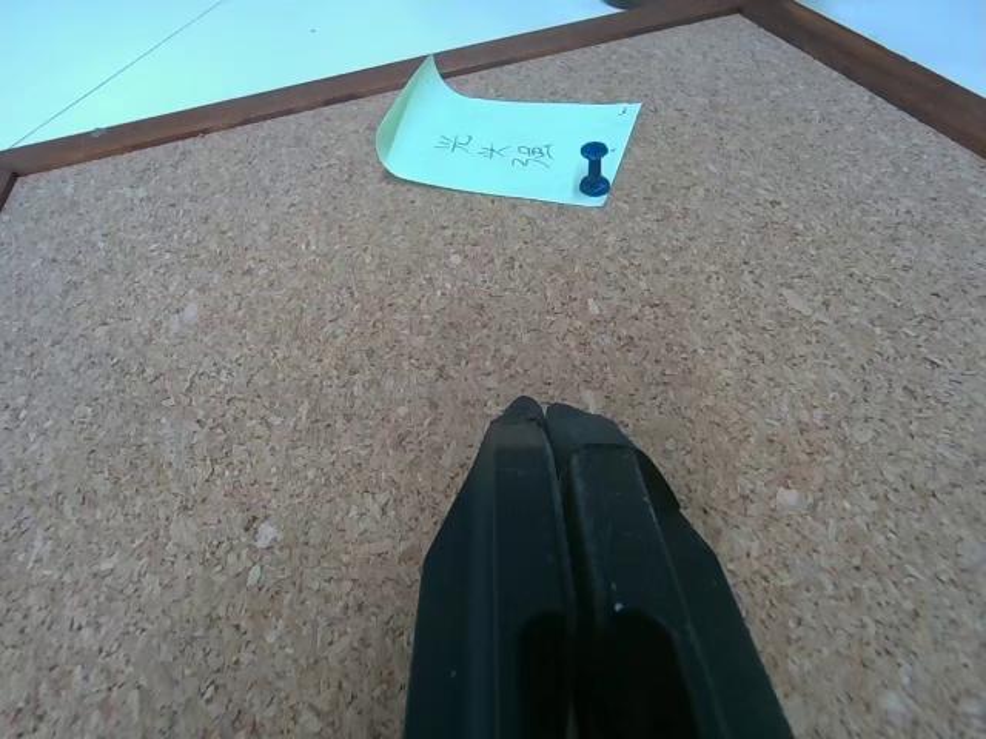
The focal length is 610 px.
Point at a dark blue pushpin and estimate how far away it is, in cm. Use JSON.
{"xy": [593, 171], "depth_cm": 15.7}
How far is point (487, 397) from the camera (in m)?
0.118
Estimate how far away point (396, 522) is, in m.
0.103
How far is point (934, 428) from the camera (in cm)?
10.4
